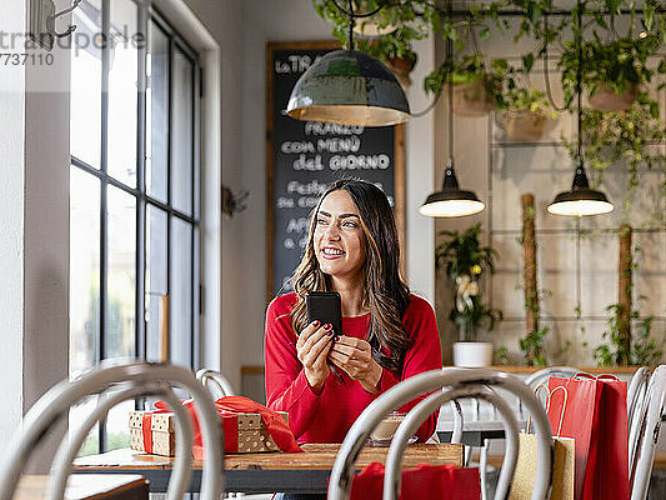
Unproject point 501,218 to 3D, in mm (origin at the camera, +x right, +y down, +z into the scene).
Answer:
(992, -187, 6167)

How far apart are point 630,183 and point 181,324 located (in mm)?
2720

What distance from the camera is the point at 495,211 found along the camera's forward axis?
6.17 m

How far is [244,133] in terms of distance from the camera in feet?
18.6

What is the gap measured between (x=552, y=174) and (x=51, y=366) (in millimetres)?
3952

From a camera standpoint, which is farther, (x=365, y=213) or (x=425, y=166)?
(x=425, y=166)

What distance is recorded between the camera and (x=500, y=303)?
614 centimetres

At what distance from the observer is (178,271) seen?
15.7 feet

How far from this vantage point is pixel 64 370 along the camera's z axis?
2.95 m

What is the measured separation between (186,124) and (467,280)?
6.11 feet

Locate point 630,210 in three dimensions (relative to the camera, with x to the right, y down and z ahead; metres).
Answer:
(1.72, -0.23, 6.07)

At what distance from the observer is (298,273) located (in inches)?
105

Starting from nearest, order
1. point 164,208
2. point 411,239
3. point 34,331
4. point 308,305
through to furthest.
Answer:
1. point 308,305
2. point 34,331
3. point 164,208
4. point 411,239

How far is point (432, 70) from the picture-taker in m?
5.71

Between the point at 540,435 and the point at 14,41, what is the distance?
1.93 meters

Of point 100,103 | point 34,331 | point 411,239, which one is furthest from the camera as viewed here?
point 411,239

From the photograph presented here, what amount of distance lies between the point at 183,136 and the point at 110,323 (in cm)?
142

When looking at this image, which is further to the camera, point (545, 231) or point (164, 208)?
point (545, 231)

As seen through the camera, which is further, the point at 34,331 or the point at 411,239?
the point at 411,239

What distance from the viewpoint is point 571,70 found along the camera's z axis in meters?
5.75

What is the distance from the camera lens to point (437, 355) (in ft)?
8.43

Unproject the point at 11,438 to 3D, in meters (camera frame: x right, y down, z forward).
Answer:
(-0.82, 0.48, 2.69)

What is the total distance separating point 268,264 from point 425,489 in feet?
13.8
